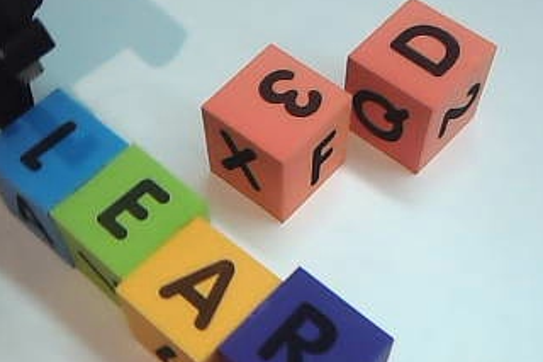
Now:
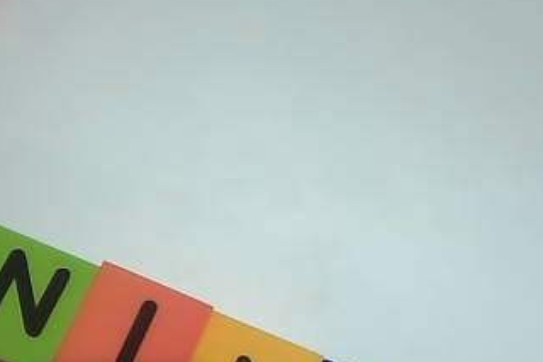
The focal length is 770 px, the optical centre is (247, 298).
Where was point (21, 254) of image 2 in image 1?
out of view
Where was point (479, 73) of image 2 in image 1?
out of view
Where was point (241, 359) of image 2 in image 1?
out of view
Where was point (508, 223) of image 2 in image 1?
out of view
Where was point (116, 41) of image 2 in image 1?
out of view
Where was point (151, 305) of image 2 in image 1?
out of view
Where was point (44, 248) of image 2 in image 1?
out of view
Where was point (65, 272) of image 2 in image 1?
out of view
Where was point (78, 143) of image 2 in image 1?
[534, 305]
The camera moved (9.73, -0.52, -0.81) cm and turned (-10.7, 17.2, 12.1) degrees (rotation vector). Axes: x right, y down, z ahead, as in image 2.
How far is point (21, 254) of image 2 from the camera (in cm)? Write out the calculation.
In image 1: out of view, so can't triangulate
Depth by eye ≈ 31.2 cm
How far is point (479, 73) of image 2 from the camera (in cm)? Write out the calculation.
In image 1: out of view, so can't triangulate
Depth by eye ≈ 43.2 cm
